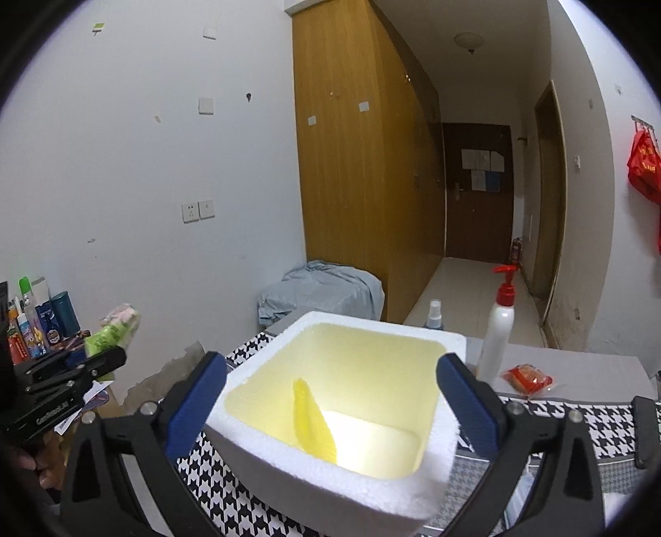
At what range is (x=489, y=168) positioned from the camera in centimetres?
278.4

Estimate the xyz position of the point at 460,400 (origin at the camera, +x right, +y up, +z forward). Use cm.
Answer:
(5.0, -4.6, 8.1)

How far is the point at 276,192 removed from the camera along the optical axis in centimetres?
140.8

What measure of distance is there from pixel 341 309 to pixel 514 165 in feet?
10.88

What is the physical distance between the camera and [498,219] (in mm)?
2951

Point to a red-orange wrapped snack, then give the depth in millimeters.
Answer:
(527, 379), 290 millimeters

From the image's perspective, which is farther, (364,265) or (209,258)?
(364,265)

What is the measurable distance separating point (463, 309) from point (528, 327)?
649 mm

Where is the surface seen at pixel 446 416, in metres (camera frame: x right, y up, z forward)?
(0.073, -0.085, 0.131)

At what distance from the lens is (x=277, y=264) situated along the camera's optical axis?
4.960 feet

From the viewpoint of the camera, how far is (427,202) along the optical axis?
226.6 centimetres

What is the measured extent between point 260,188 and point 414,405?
1.33 m

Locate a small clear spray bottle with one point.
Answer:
[434, 314]

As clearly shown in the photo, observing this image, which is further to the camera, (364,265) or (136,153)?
(364,265)

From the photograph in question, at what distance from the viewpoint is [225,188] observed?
1.11 m

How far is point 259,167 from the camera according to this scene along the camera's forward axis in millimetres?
1263

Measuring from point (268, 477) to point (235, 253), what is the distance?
1232 millimetres

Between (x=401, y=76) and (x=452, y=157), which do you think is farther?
(x=452, y=157)

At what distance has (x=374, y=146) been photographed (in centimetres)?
123.3
